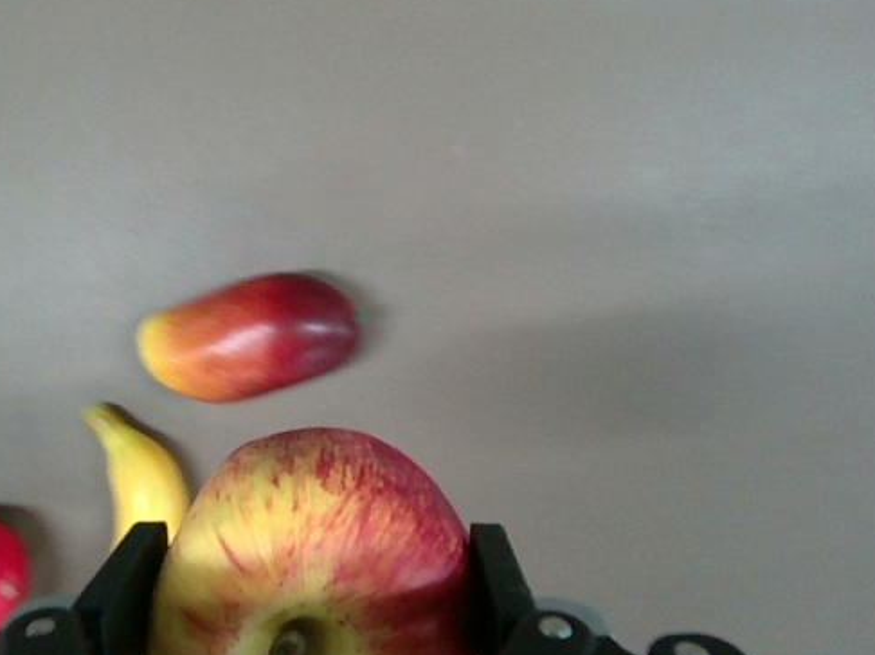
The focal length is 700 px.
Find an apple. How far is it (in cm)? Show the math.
Pixel: (312, 591)
Opposite edges: (159, 582), (467, 582)
Size in the image = 467 - 159 = 308 px
Physical size ≈ 5.9 cm
Depth = focal length × physical size / size in the image = 700 × 5.9 / 308 = 13.4 cm
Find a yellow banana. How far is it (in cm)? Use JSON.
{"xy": [144, 475], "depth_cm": 39.9}
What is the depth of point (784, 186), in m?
0.401
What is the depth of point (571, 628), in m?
0.111
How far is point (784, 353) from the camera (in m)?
0.410
